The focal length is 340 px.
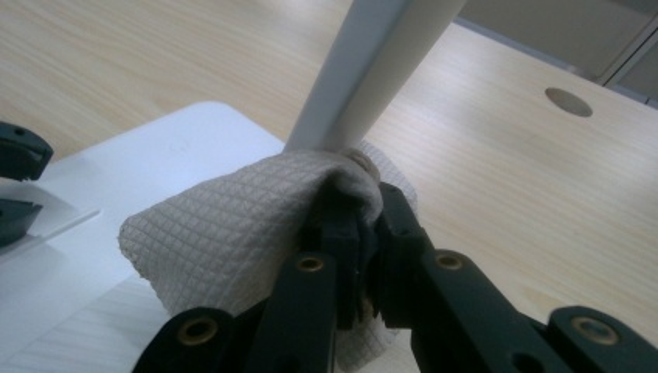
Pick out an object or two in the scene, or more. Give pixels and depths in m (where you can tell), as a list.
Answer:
- white paper towel (225, 233): 0.083 m
- lamp pole (373, 64)

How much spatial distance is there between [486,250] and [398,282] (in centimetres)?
13.8

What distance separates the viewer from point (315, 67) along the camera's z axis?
11.06 inches

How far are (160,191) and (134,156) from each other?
1.08 inches

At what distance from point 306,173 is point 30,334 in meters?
0.106

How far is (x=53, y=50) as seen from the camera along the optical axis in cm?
22.5

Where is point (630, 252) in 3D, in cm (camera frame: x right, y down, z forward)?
(19.4, 4.2, 21.5)

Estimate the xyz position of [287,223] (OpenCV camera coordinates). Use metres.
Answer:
(-0.010, 0.009, 0.086)

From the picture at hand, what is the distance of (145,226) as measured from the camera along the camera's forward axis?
90 millimetres

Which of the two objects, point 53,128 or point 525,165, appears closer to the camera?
point 53,128

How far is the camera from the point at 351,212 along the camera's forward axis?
86 mm

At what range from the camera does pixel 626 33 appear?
1.219 metres

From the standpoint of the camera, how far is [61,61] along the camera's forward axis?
219 mm

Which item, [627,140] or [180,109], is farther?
[627,140]

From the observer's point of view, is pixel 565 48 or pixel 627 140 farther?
pixel 565 48

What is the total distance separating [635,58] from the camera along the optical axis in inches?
48.80

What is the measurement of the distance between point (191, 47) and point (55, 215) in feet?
0.571

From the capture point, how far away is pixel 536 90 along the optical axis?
34.5 centimetres
